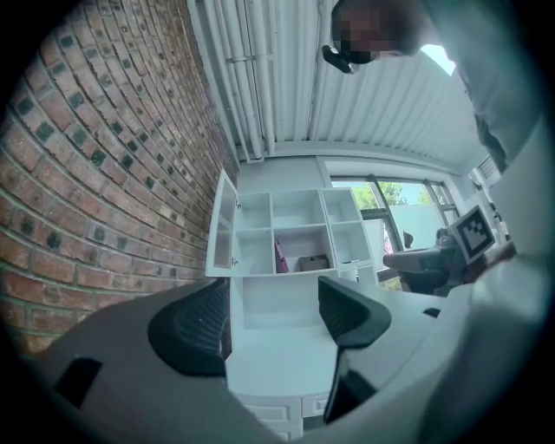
depth reading for the door at <225, 233> - 75.9 cm
foreground pick, pixel <253, 207> vs pixel <174, 123> - pixel <174, 123>
closer to viewer pixel <165, 145> vs pixel <316, 270> - pixel <165, 145>
pixel <183, 124>-pixel <160, 231> closer to camera - pixel <160, 231>
pixel <193, 239> z-depth - 63.2 cm
